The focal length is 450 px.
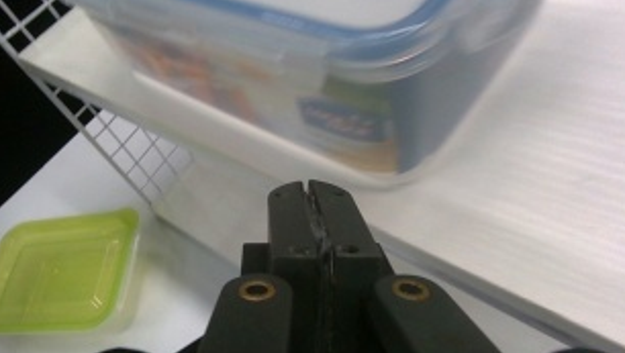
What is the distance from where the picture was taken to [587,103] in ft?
0.546

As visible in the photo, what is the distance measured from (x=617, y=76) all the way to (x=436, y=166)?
73 mm

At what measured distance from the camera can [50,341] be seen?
0.377m

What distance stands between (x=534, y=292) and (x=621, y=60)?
0.101 m

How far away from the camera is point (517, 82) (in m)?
0.178

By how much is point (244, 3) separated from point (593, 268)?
0.126 m

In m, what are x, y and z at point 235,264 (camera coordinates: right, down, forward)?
(-0.066, 0.076, 0.377)

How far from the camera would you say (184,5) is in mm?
148

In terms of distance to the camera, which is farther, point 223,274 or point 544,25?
point 223,274

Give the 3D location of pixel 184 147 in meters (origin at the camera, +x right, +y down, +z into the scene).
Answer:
(-0.063, -0.014, 0.213)

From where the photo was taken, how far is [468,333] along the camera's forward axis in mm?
63

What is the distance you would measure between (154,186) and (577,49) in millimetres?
394

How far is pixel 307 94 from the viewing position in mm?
152

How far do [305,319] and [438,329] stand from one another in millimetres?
26

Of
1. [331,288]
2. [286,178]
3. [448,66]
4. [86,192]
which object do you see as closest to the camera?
[331,288]

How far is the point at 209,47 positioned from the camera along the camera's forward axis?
0.538 ft

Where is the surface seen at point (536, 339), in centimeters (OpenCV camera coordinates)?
(14.3, 10.6, 29.6)

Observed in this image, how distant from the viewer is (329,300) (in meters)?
0.081

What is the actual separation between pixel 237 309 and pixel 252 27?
0.096 m

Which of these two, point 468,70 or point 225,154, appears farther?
point 225,154

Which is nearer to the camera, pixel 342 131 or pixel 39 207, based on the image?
pixel 342 131

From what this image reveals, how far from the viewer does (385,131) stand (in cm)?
14.5

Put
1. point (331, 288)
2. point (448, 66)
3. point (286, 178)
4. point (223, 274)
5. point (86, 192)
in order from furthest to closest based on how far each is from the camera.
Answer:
point (86, 192)
point (223, 274)
point (286, 178)
point (448, 66)
point (331, 288)
